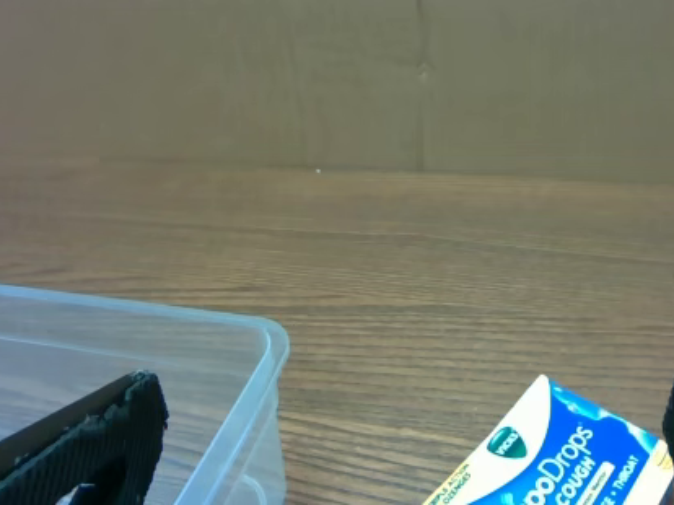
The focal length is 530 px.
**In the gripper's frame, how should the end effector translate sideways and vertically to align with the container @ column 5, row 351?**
It's 0.223 metres left and 0.120 metres down in the gripper's frame.

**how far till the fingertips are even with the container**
0.157 metres more.

